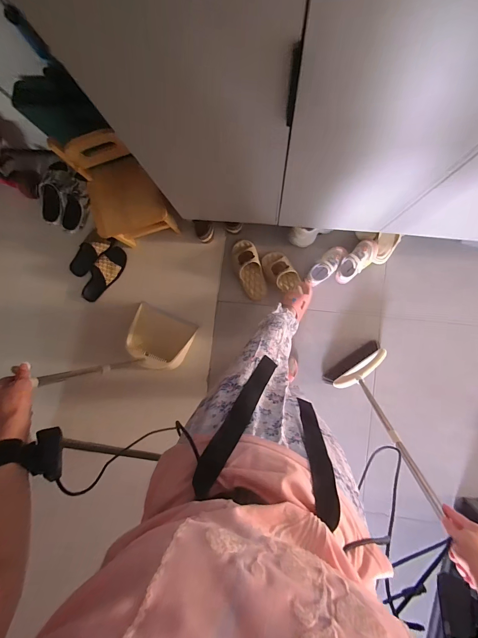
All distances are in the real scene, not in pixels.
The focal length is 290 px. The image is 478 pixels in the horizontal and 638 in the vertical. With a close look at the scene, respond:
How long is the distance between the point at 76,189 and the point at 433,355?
5.328 ft

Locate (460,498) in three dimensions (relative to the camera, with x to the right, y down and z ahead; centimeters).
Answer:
(86.3, 69.8, 114.8)

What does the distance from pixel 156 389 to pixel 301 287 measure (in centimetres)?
73.0

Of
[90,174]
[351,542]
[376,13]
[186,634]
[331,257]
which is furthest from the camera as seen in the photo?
[331,257]

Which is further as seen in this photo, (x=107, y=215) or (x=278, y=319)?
(x=107, y=215)

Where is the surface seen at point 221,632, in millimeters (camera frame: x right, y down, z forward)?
(-9, 173, 162)

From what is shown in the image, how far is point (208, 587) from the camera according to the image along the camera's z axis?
17.9 cm

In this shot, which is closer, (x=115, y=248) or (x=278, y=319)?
(x=278, y=319)

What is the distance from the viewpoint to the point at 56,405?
1213 mm

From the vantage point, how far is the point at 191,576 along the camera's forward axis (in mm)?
182

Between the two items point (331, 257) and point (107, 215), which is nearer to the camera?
point (107, 215)

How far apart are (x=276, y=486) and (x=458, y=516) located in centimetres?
43.4

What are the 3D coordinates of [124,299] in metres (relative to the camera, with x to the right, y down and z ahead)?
(-0.512, -0.085, 1.318)

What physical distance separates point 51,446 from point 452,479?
138.7 cm

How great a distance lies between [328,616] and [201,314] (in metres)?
1.133

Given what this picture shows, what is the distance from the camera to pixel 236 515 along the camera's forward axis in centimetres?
26.0

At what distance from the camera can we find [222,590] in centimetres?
17.8

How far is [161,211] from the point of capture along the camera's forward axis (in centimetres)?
104.7

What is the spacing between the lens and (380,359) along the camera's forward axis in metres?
1.099

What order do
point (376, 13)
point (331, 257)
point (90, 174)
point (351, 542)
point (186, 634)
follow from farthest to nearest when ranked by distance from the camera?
point (331, 257), point (90, 174), point (376, 13), point (351, 542), point (186, 634)

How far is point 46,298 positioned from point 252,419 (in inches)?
67.30

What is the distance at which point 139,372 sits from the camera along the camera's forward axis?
1.209m

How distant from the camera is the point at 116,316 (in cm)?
134.3
